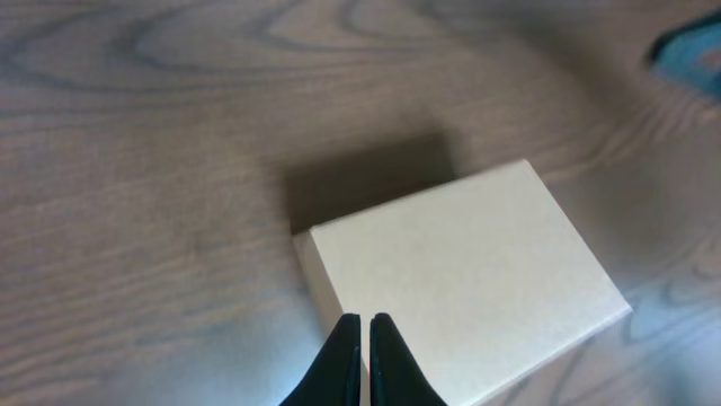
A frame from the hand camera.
Range to pixel <446, 335>? Use a full sentence.
Seen from the camera, pixel <446, 335> lies at a depth of 0.259 m.
Who is nearer to the camera, pixel <353, 137> or pixel <15, 315>? Use a full sentence.
When pixel <353, 137> and pixel <15, 315> are compared by distance to the camera, the closer is pixel <15, 315>.
Which is more close to camera, pixel <691, 259> or pixel <468, 33>? Use a full sentence.
Looking at pixel <691, 259> and pixel <468, 33>, the camera sits closer to pixel <468, 33>.
Quick one: depth of pixel <468, 259>? Use a full sentence.
Along the camera's viewing axis, pixel <468, 259> is 0.273 m out.
Pixel <391, 298> is less than 0.2 m from camera, true? Return a boolean.
false
